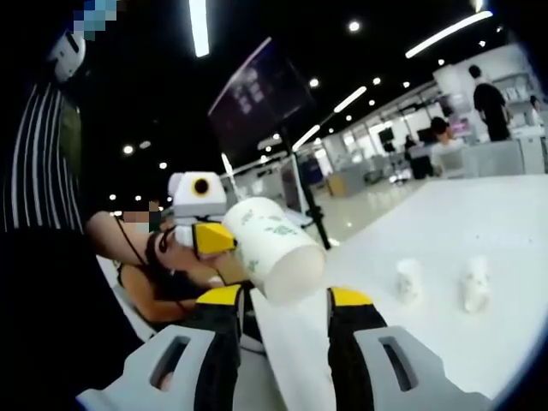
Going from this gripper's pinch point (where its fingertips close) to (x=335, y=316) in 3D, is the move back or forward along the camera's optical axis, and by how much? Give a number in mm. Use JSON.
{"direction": "back", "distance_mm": 56}

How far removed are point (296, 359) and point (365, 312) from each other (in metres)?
0.31

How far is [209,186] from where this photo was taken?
24.1 cm

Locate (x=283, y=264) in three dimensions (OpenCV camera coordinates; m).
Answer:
(0.000, 0.036, 0.113)

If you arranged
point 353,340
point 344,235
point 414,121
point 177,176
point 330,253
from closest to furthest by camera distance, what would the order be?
point 353,340, point 177,176, point 330,253, point 344,235, point 414,121

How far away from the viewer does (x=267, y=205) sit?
0.16 meters

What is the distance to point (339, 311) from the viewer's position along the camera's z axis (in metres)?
0.07

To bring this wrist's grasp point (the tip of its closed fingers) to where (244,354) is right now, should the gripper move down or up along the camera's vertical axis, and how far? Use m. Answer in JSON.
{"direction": "down", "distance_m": 0.236}

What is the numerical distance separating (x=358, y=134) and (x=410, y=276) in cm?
512.9

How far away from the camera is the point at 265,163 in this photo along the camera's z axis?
212.65 inches

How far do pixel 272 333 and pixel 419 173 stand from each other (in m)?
4.62

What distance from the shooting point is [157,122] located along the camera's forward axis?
234.0cm

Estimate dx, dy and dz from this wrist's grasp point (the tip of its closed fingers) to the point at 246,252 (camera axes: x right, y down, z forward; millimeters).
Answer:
(-39, -23, 2)

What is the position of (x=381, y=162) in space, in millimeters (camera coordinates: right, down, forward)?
(2662, -1254, 4302)

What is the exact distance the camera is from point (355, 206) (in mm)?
3901

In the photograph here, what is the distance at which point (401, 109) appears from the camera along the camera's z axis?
368.8 cm

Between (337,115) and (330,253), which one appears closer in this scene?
(330,253)

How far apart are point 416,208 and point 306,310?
660 mm

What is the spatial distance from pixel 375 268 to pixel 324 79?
3933mm

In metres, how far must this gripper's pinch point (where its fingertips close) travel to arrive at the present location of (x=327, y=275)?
0.45

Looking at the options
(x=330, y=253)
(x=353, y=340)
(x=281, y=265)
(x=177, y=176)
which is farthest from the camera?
(x=330, y=253)

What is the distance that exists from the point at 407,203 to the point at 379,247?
419 millimetres

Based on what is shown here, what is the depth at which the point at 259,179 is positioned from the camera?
5473mm

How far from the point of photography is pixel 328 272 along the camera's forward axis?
0.55m

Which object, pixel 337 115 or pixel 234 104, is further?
pixel 337 115

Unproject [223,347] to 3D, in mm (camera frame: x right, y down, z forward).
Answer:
(-22, 51, 49)

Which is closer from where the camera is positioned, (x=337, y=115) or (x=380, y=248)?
(x=380, y=248)
